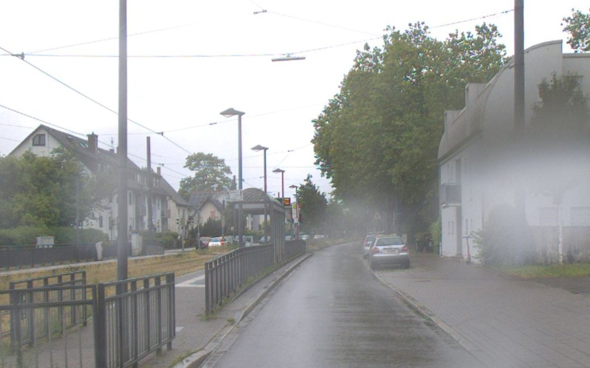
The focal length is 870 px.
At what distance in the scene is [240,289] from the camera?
67.7 feet

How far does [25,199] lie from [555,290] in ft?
159

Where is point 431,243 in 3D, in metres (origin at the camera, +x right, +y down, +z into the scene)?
(10.26, 4.27, 64.27)

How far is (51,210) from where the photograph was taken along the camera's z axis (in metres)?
62.8

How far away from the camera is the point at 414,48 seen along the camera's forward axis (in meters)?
61.5

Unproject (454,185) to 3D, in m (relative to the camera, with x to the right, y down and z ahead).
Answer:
(8.36, 0.07, 45.14)

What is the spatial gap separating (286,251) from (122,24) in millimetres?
33979

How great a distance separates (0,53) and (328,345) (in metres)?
27.1

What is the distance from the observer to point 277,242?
36.5m

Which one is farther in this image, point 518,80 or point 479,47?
point 479,47

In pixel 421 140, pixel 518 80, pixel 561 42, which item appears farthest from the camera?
pixel 421 140

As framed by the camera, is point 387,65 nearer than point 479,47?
Yes

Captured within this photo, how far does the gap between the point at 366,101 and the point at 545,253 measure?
93.8 feet

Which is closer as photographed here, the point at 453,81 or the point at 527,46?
the point at 527,46

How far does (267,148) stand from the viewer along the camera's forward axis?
33671 mm

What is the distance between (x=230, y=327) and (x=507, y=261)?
817 inches

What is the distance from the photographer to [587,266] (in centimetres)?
2926

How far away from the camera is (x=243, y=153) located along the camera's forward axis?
78.8 feet

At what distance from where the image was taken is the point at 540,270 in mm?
27740

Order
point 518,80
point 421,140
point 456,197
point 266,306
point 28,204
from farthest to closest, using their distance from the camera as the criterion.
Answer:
1. point 28,204
2. point 421,140
3. point 456,197
4. point 518,80
5. point 266,306

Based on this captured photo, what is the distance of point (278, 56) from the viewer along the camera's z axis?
34.1 meters

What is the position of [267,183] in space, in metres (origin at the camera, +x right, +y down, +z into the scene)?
(-1.06, -0.01, 33.55)

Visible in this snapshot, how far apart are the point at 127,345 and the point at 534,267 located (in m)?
21.4
